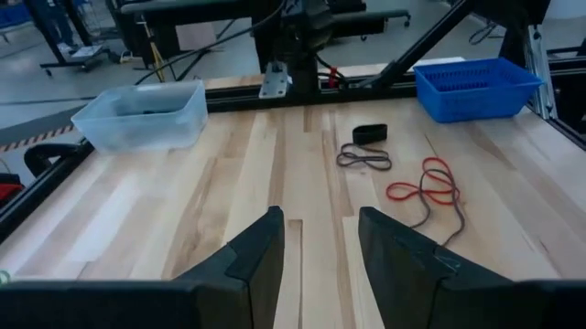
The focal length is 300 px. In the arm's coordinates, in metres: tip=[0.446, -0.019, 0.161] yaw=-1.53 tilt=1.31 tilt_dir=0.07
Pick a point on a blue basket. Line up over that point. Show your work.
Blue basket: at (497, 96)
Spot straight below the gripper: below the picture
Offset right in the picture ~ 0.273 m
Offset up in the picture ~ 0.330 m
Picture right, in the arm's axes = (cos(yaw), sin(yaw)) = (cos(-1.53), sin(-1.53)) = (0.041, -0.999)
Picture up, in the arm's axes = (-sin(yaw), cos(yaw)) = (0.999, 0.041)
Move = offset right * picture right + offset up * picture up = 0.273 * (0.041, -0.999) + 0.330 * (0.999, 0.041) = (0.341, -0.259) m
Goal = tip + move = (0.446, -0.019) + (0.341, -0.259) = (0.787, -0.278) m
Distance to move = sqrt(0.341**2 + (-0.259)**2) = 0.428 m
Lined up before the move (within 0.02 m)? 0.428 >= 0.02, so no
